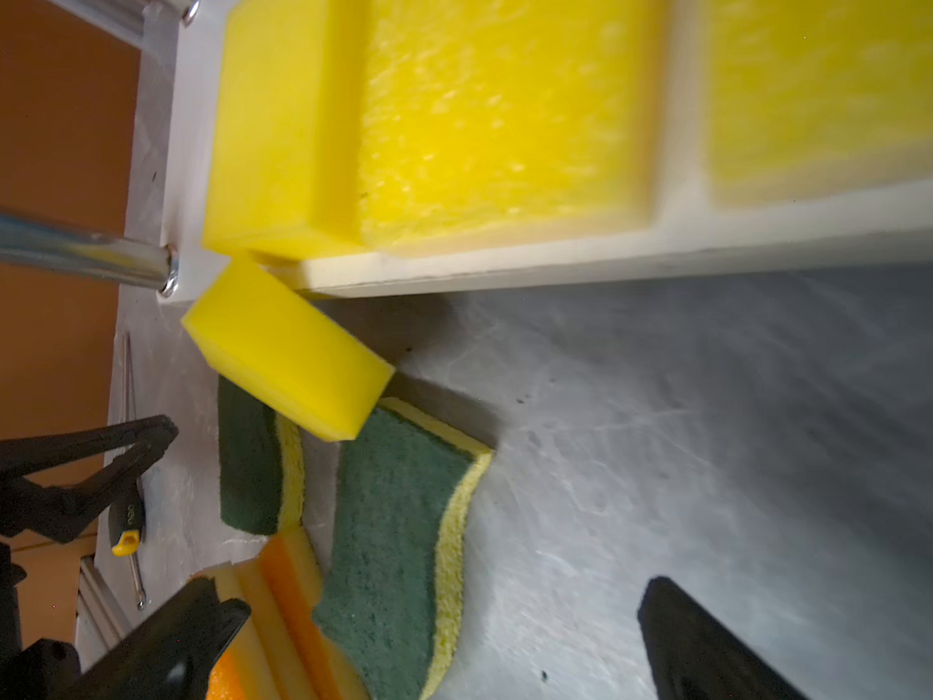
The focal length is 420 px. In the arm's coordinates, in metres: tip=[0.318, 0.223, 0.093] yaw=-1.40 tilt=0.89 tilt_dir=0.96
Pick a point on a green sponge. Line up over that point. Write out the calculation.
Green sponge: at (414, 466)
Going straight down, the gripper lands at: (571, 525)
Gap right in the picture ≈ -0.057 m
Gap up in the picture ≈ 0.018 m
Picture right, in the arm's axes = (cos(yaw), sin(yaw)) = (cos(-1.40), sin(-1.40)) = (0.170, -0.985)
Picture up, in the arm's axes = (-sin(yaw), cos(yaw)) = (0.985, 0.170)
Move = gap right * picture right + gap up * picture up = -0.057 * (0.170, -0.985) + 0.018 * (0.985, 0.170) = (0.008, 0.059) m
Goal = tip + move = (0.318, 0.223) + (0.008, 0.059) = (0.326, 0.282) m
Length of the move = sqrt(0.008^2 + 0.059^2) = 0.060 m
Lined up before moving (within 0.02 m)? 0.060 >= 0.02, so no
